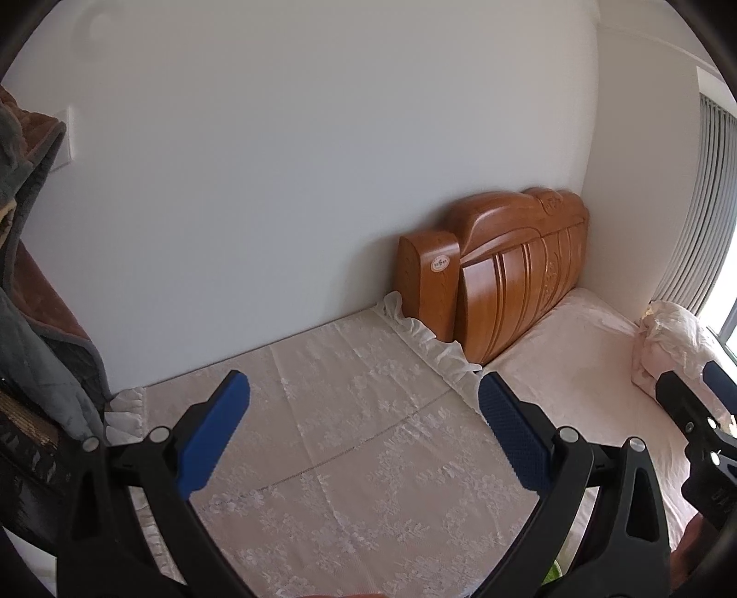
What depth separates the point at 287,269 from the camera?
0.54m

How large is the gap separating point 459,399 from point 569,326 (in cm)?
106.1

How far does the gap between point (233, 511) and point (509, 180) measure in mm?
1093

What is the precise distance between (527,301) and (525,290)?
0.199 feet

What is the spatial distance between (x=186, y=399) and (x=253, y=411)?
149 mm

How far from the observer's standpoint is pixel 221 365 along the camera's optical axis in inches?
20.89

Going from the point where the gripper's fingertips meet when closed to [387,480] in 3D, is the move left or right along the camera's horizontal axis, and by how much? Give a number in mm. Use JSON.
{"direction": "right", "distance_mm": 36}

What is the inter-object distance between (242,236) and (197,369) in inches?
11.85

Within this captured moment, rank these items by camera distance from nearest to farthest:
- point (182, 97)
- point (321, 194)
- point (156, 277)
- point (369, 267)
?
point (182, 97) < point (156, 277) < point (321, 194) < point (369, 267)

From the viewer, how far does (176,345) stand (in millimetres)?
471

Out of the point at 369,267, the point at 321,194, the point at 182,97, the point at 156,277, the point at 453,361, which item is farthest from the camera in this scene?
the point at 369,267

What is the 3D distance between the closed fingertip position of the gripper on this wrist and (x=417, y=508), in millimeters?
334

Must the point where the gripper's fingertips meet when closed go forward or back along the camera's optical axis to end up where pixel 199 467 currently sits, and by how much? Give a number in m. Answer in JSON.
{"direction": "back", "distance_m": 0.065}

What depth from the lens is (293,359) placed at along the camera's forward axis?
0.56 meters

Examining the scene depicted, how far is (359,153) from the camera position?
1.621 feet

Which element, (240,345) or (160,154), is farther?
(240,345)

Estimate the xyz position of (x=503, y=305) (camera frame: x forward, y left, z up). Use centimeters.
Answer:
(79.4, -42.8, -1.5)

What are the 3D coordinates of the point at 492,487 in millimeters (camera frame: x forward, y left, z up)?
(336, -201, -292)

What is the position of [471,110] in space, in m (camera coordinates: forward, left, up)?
(0.569, -0.279, 0.487)

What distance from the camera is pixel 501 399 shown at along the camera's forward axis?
0.294 feet

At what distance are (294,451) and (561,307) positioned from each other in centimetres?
147.1

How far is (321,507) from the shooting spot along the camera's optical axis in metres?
0.32

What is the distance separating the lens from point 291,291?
22.43 inches

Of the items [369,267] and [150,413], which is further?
[369,267]

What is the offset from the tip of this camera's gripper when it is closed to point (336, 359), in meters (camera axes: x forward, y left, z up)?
(0.435, 0.055, -0.085)

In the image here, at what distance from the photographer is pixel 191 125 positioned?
30.9cm

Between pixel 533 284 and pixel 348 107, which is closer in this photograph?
pixel 348 107
